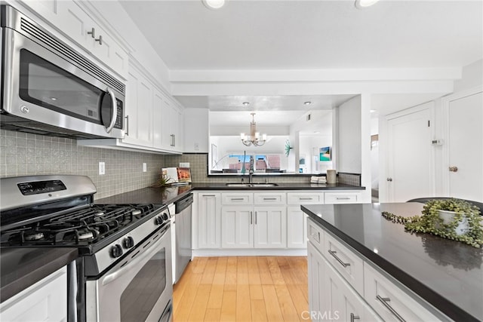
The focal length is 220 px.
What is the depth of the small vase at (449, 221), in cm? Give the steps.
Opposite edges: (439, 210), (466, 232)
True span ≈ 14.3 cm
Span in pixels = √((466 − 439)² + (232 − 210)²) = 35 px
Depth = focal length × true span ÷ span in pixels = 220 × 14.3 ÷ 35 = 89.9 cm
